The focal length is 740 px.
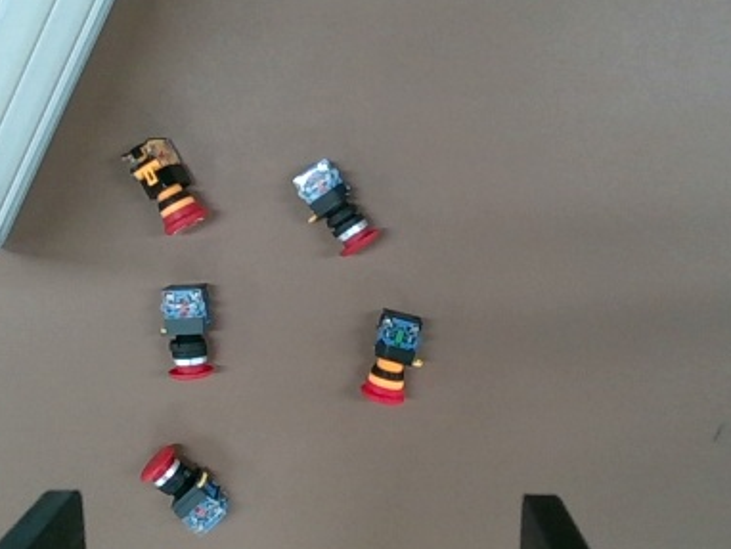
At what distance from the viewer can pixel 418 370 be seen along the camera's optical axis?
0.66 meters

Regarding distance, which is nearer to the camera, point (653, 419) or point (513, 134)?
point (513, 134)

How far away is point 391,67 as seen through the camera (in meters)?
0.61

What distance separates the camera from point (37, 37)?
0.53 meters

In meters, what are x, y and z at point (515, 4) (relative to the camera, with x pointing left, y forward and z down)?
(-0.123, 0.603, -0.221)

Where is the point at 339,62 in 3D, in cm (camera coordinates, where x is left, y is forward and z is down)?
(2.1, 60.9, -17.6)

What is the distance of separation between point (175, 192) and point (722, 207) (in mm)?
461

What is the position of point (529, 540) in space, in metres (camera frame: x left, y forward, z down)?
(-0.032, 0.145, 0.051)

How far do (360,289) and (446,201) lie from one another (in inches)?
4.15

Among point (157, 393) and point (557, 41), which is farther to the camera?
point (157, 393)

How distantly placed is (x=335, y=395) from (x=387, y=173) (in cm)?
20.1

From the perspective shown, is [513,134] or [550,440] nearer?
[513,134]

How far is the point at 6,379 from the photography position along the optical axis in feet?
2.15

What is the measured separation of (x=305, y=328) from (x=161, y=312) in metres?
0.13

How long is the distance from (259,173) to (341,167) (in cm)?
7.0

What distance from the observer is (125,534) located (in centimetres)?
68.3

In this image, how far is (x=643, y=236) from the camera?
638mm

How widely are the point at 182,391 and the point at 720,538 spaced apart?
1.671ft

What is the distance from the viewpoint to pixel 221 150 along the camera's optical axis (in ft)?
2.04

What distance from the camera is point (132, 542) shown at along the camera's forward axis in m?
0.68

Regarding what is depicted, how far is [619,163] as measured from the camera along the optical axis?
627 mm
